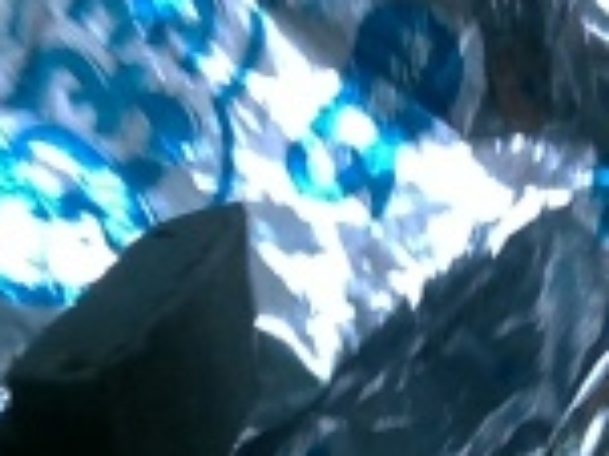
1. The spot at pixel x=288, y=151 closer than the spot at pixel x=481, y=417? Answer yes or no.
No
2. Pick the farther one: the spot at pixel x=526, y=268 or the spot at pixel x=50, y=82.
spot at pixel x=50, y=82
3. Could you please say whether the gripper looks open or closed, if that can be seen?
It isn't clear whether the gripper is open or closed, as only one dark finger can be made out with certainty.
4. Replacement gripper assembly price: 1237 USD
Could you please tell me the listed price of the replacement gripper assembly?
1237 USD
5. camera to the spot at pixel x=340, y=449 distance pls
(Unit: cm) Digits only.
10.1
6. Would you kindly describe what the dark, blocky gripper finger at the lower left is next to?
The dark gripper finger is next to shiny silver material with blue printing.
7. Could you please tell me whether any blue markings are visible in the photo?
Yes, there are.
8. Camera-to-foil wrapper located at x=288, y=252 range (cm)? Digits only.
11.9
